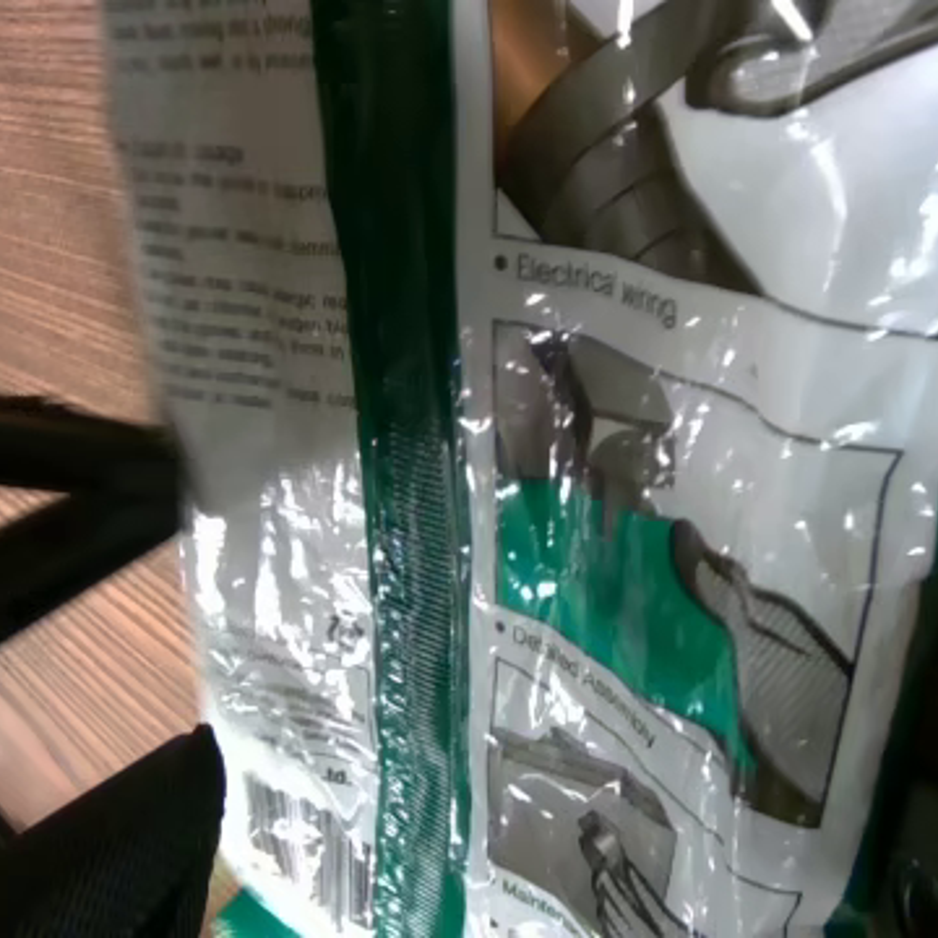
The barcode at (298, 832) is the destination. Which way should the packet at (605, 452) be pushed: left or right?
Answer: left
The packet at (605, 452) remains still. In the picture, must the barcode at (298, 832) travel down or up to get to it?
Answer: up
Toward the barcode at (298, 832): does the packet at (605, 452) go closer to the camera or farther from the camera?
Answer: farther
